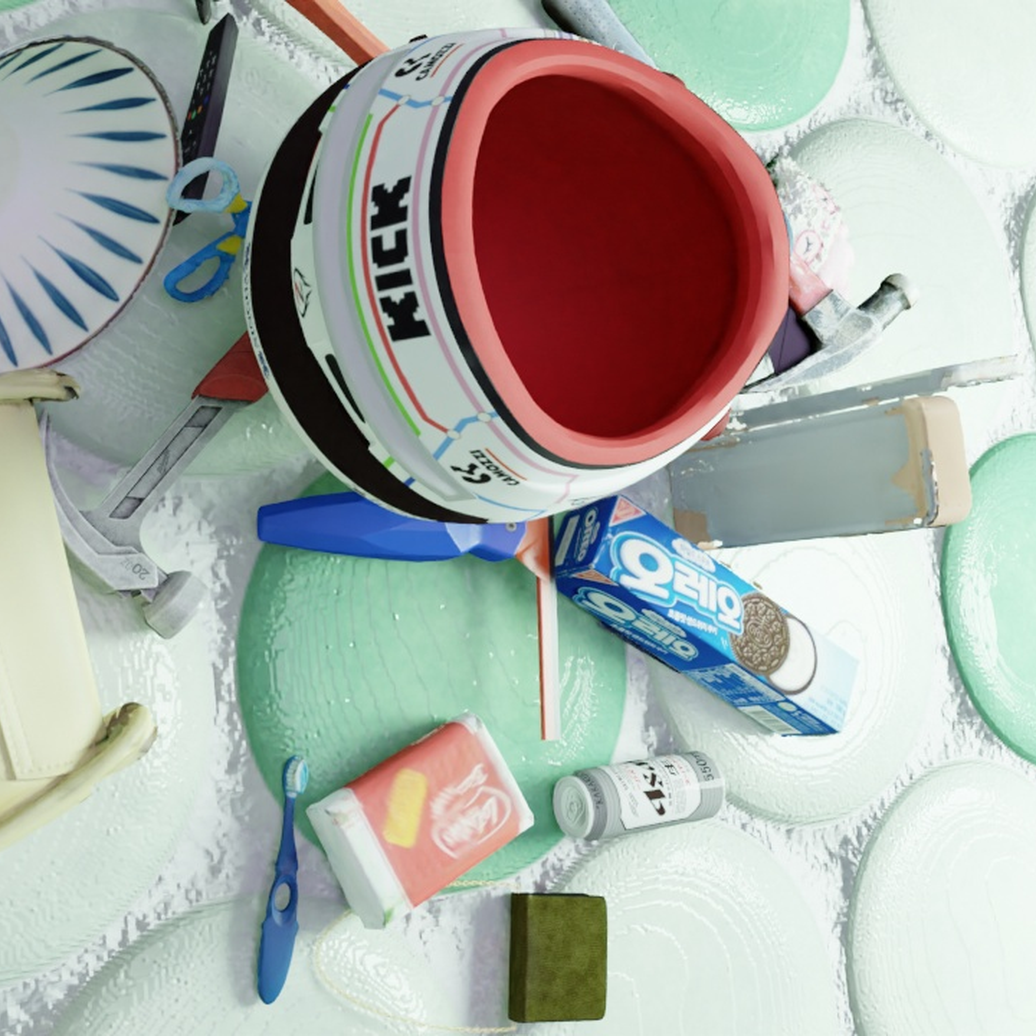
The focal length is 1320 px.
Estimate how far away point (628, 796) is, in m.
0.797
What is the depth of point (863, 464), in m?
0.768
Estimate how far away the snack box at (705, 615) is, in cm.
85.2
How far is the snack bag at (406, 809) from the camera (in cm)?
74.7
